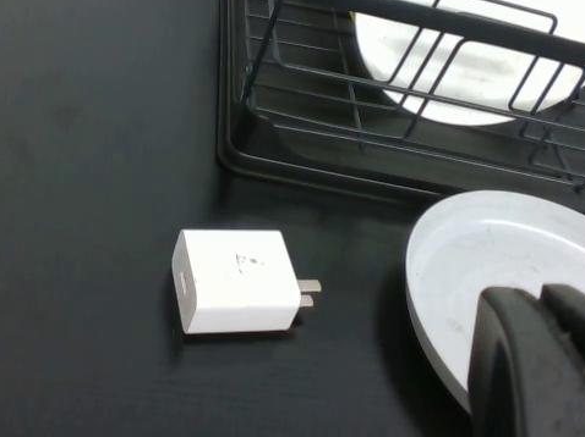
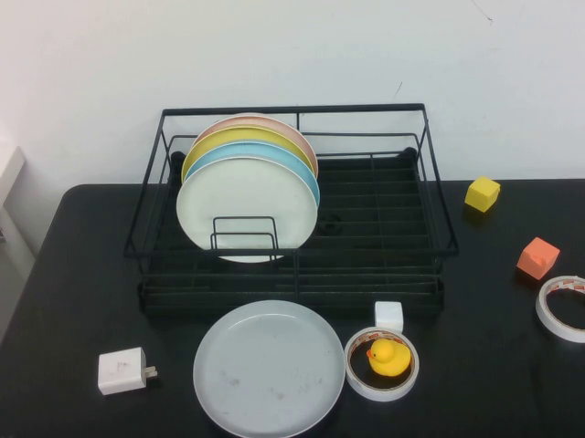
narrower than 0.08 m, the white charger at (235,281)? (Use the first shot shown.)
yes
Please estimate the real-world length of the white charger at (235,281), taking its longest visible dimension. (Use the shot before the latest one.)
0.075 m
